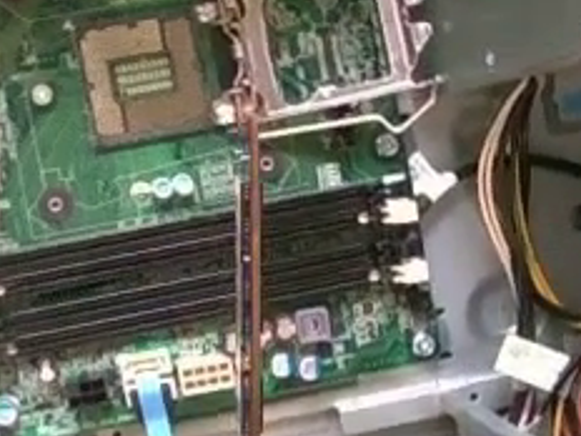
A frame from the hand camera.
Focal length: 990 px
Prompt: How wide does the processor socket @ (141, 71) measure?
Response: approximately 1.6 inches

Prompt: How far off is the processor socket @ (141, 71) from whoever took this picture?
Response: approximately 13.5 inches

